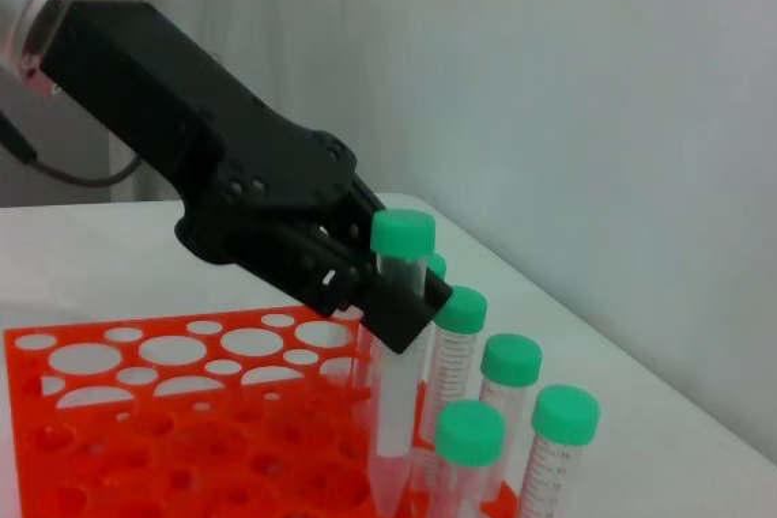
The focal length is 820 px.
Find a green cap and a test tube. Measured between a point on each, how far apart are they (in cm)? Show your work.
Green cap: at (470, 434), depth: about 23.0 cm
Test tube: at (566, 411), depth: about 25.2 cm
Gap across the image: about 3.0 cm
Depth gap = 25.2 - 23.0 = 2.2 cm
Straight-line distance = sqrt(gap across the image^2 + depth gap^2) = sqrt(3.0^2 + 2.2^2) = 3.7 cm
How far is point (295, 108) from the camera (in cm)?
93.0
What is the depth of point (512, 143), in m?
0.625
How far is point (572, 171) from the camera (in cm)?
57.5
